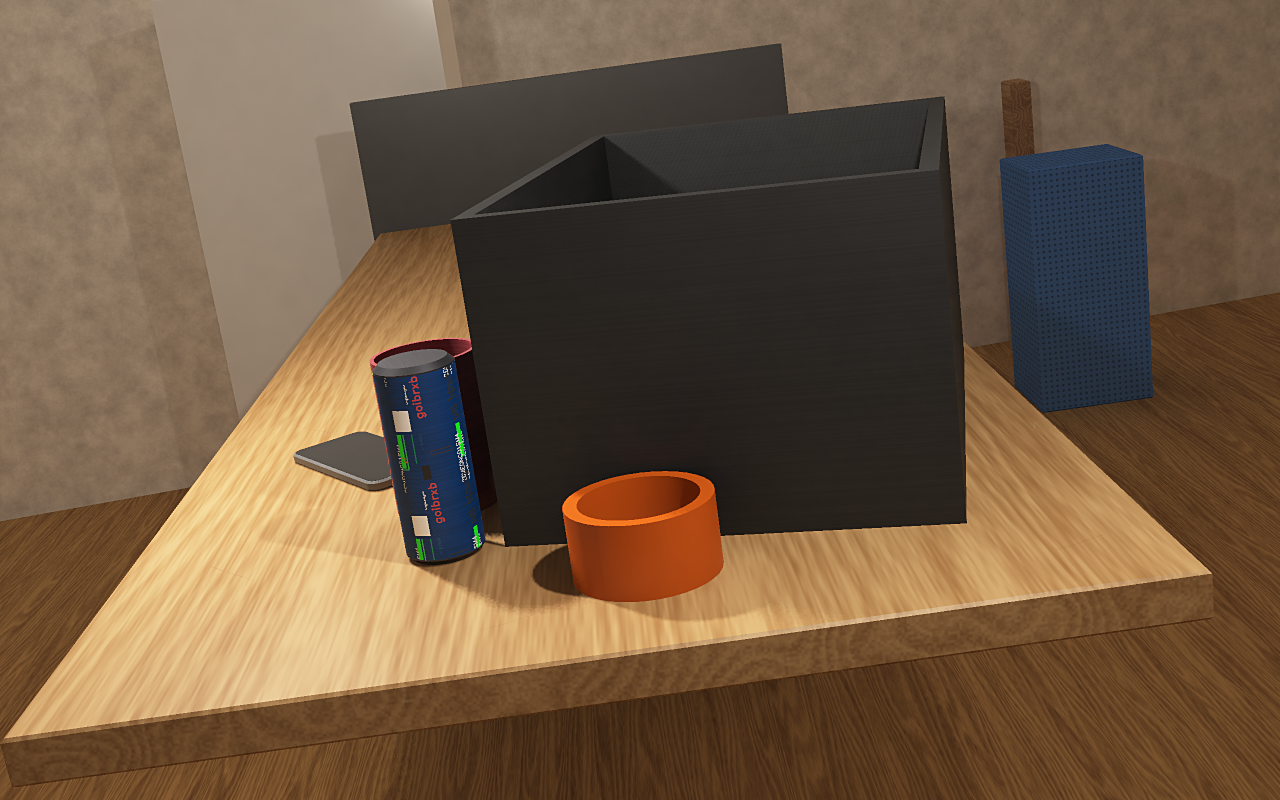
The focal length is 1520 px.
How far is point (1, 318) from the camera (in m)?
3.79
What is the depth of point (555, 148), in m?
2.43
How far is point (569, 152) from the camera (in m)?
1.22
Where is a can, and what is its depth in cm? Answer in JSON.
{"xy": [429, 456], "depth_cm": 96.9}
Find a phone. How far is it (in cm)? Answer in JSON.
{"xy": [351, 460], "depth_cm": 121.9}
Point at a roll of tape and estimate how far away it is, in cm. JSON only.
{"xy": [645, 544], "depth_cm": 88.2}
